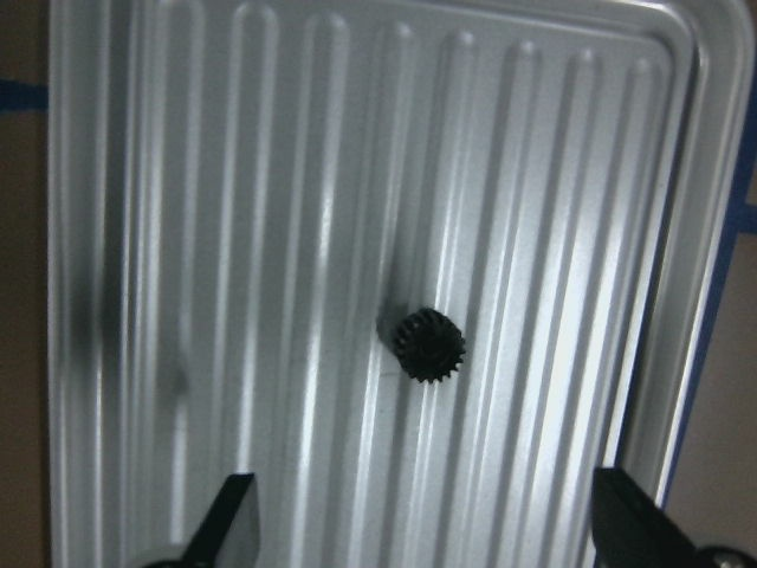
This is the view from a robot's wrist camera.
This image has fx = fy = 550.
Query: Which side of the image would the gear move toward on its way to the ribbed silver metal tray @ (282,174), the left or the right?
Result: Left
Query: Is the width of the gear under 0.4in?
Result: Nope
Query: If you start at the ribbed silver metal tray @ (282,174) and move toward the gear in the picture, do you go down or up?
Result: Down
